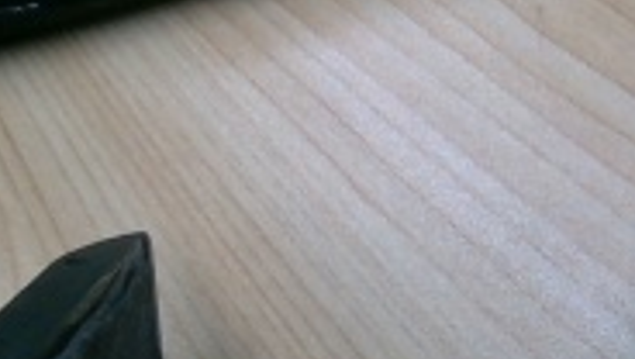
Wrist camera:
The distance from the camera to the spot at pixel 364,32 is 134 mm.
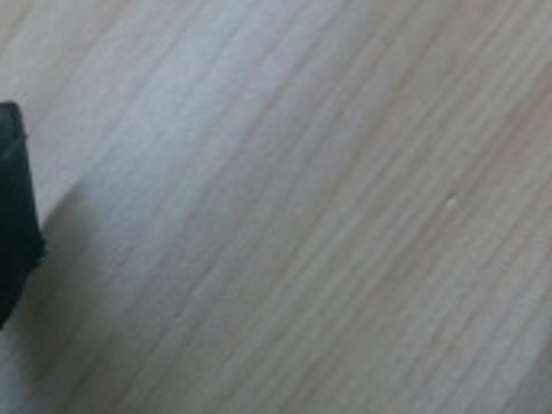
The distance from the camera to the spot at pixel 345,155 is 102 mm.
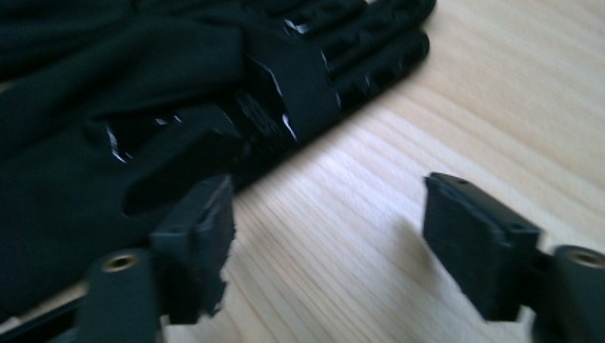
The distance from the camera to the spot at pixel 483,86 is 145 mm.
